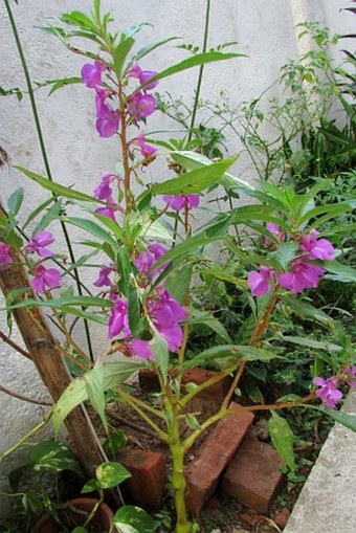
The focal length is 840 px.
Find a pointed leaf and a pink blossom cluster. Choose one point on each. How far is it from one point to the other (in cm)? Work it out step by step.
Pointed leaf: pixel (57, 186), depth ≈ 101.2 cm
Pink blossom cluster: pixel (133, 103), depth ≈ 106.4 cm
Difference in the image plane ≈ 14.3 cm
Depth difference = 106.4 - 101.2 = 5.2 cm
Total distance = √(difference in the image plane² + depth difference²) = √(14.3² + 5.2²) = 15.2 cm
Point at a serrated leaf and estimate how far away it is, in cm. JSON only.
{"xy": [82, 391], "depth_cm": 103.4}
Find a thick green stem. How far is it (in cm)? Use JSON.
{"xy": [177, 463], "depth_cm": 119.6}
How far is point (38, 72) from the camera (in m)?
1.45
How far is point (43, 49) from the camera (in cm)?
145.6
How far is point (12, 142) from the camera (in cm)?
139.5
